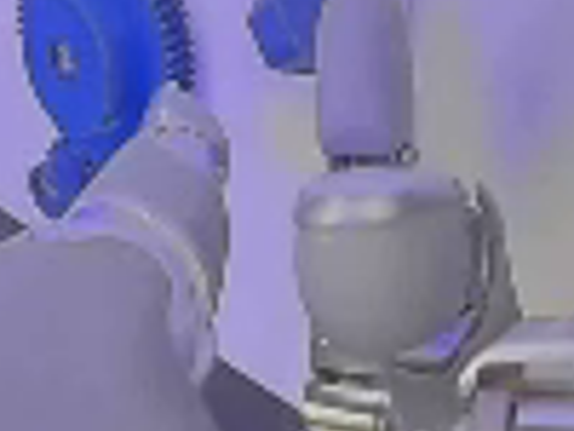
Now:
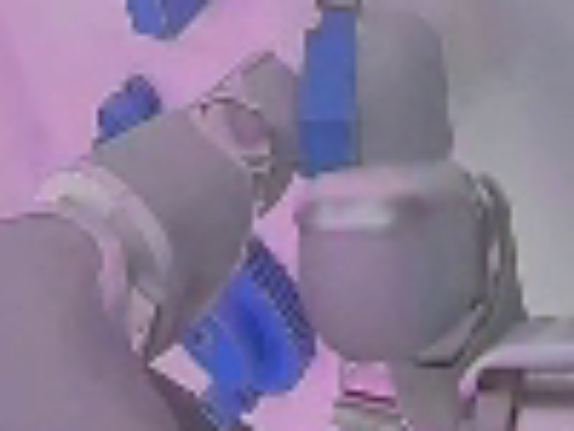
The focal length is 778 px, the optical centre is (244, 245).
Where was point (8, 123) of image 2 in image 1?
out of view
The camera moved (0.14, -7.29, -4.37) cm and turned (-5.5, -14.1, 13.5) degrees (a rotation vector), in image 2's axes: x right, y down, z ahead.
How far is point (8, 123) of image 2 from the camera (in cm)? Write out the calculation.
Same point in image 1: out of view, so can't triangulate
Estimated depth ~ 27.0 cm
